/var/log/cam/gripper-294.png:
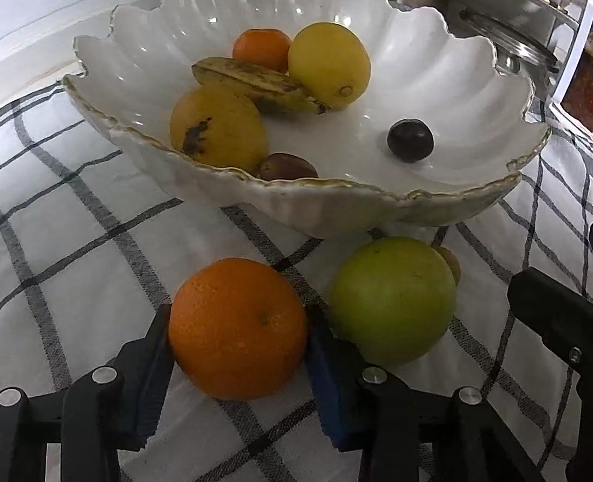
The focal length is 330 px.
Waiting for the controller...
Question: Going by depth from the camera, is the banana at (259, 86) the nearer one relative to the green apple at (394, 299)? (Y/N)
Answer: N

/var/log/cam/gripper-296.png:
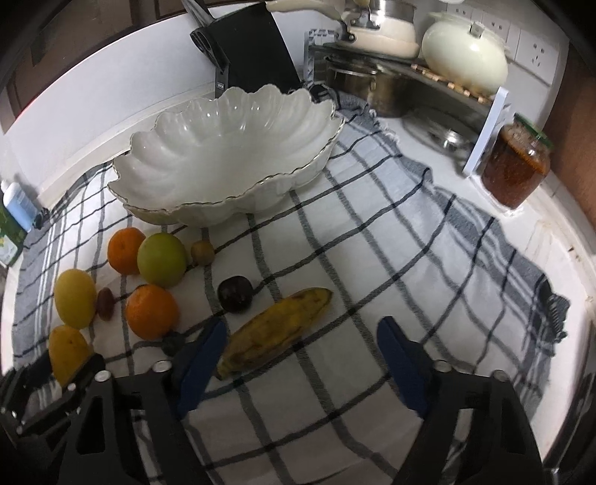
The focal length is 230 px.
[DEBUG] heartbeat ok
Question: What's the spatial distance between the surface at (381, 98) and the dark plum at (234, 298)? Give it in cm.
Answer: 42.4cm

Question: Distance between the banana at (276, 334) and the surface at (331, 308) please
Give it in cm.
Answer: 5.5cm

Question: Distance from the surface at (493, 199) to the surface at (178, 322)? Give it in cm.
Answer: 44.7cm

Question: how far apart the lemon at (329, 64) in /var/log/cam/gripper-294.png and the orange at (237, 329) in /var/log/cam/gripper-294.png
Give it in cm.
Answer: 16.1cm

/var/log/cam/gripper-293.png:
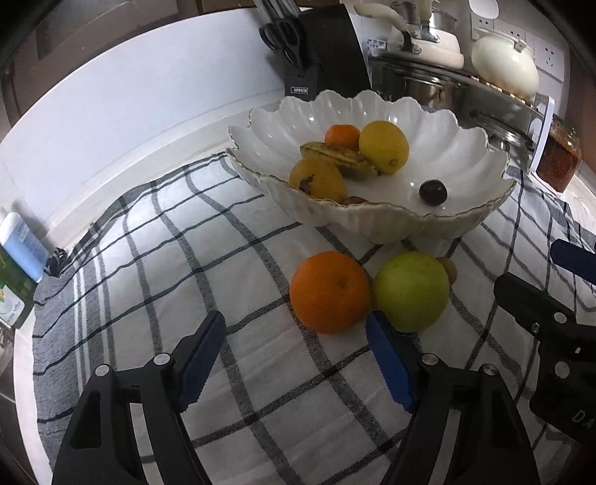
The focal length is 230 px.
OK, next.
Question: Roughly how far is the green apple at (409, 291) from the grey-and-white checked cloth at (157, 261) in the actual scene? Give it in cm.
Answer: 21.3cm

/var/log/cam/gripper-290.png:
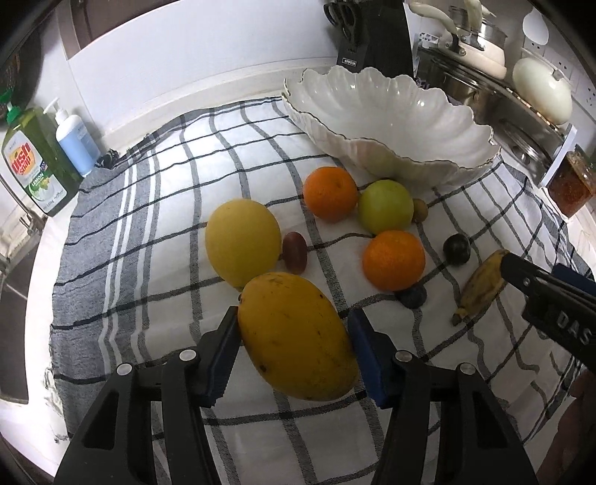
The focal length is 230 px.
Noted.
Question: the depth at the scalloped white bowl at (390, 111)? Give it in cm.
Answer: 29.5cm

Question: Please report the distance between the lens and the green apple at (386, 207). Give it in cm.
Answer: 16.6cm

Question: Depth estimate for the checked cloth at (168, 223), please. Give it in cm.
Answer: 21.2cm

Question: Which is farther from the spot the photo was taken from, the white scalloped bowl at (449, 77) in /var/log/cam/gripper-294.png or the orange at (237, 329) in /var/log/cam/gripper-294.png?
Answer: the white scalloped bowl

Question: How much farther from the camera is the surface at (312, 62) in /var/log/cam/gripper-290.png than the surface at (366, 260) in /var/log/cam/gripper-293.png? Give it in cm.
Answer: 19.0cm

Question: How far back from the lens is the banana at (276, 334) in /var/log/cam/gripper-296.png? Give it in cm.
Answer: 14.7cm

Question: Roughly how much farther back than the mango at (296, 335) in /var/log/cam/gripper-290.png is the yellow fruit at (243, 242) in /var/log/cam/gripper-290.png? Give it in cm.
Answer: 5.1cm

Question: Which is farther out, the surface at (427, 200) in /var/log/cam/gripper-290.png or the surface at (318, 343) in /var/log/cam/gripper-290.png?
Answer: the surface at (427, 200) in /var/log/cam/gripper-290.png

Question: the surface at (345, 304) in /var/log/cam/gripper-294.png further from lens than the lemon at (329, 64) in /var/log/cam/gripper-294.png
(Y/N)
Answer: N

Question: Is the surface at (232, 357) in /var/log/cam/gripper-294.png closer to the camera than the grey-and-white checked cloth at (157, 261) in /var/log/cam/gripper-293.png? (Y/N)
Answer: Y

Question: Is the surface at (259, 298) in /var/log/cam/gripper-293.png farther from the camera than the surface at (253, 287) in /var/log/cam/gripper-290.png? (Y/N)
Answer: Y

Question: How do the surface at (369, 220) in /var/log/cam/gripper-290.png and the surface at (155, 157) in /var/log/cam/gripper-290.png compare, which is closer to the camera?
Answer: the surface at (369, 220) in /var/log/cam/gripper-290.png

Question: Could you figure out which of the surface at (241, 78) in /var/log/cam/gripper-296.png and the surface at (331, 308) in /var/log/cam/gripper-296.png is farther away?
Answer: the surface at (241, 78) in /var/log/cam/gripper-296.png

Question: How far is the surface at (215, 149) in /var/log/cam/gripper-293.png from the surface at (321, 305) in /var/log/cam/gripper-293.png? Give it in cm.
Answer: 34.2cm

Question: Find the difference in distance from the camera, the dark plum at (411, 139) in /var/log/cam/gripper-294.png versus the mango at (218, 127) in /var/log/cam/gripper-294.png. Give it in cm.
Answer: 5.1cm

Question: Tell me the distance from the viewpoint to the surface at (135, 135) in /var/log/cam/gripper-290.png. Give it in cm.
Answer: 32.5cm

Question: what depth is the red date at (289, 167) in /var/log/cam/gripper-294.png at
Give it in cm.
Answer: 14.0cm

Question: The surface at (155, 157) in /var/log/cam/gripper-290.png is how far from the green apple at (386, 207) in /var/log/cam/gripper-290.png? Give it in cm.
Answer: 33.1cm

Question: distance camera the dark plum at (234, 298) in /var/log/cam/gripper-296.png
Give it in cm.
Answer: 16.8cm

